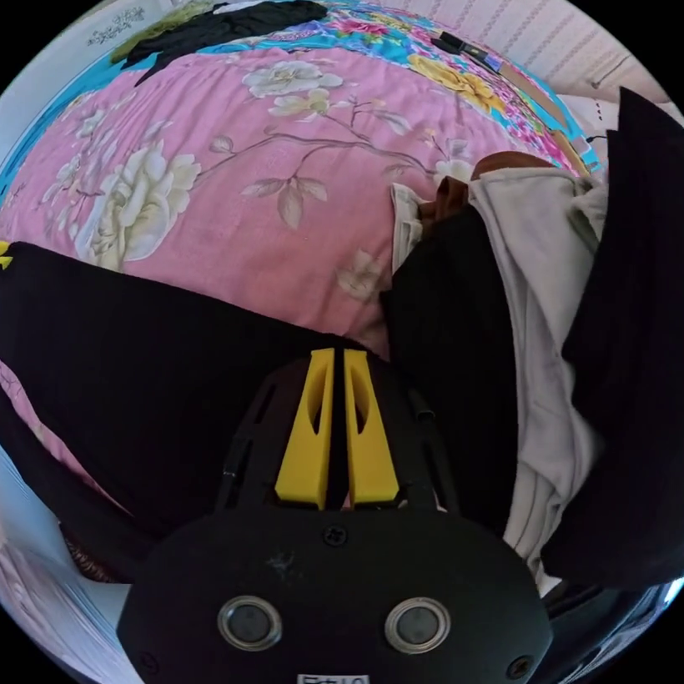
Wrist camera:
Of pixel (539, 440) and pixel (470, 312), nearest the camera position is pixel (539, 440).
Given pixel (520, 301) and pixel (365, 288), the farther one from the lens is pixel (365, 288).
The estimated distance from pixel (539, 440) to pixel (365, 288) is 0.145 m.
